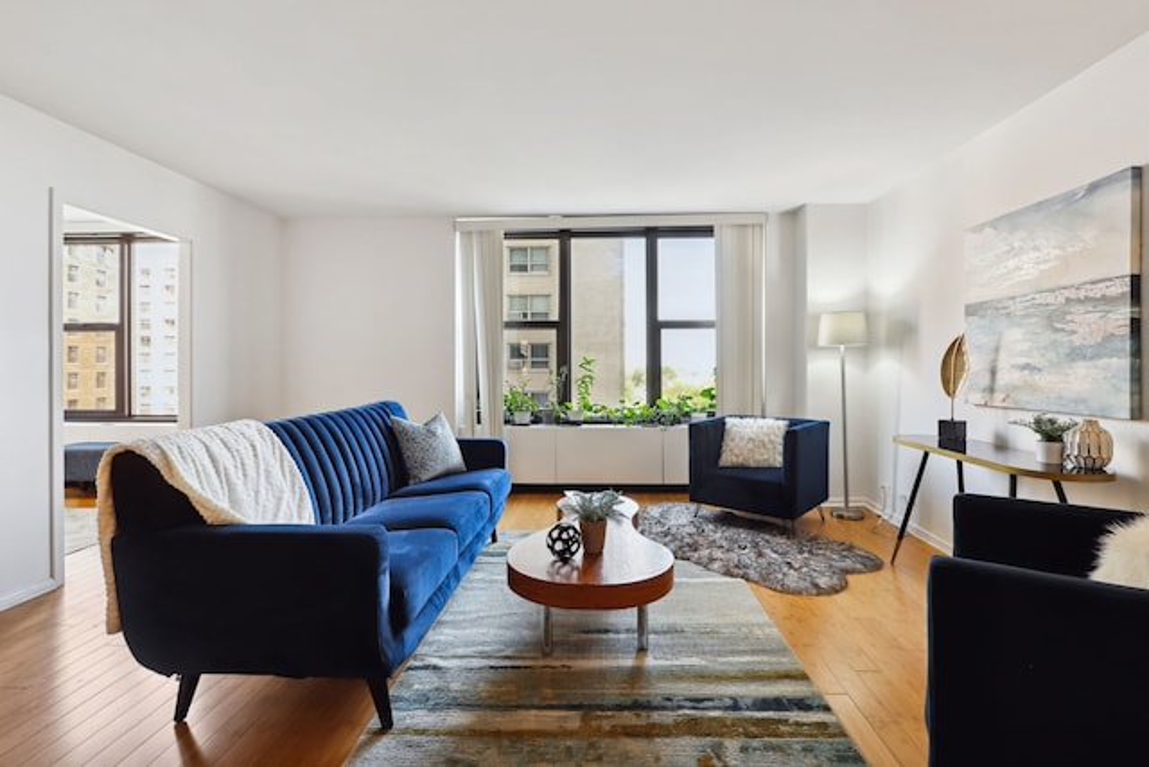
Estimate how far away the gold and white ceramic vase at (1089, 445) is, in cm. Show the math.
Opposite edges: (1089, 418), (1089, 472)
Physical span: about 22.7 cm
Span in pixels = 472 - 418 = 54 px
Focal length: about 580 px
Distance from the camera = focal length * physical span / span in pixels = 580 * 22.7 / 54 = 243.8 cm
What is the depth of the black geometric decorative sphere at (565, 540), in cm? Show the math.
Opposite edges: (563, 521), (563, 563)
Physical span: about 16.7 cm
Span in pixels = 563 - 521 = 42 px
Distance from the camera = focal length * physical span / span in pixels = 580 * 16.7 / 42 = 230.6 cm
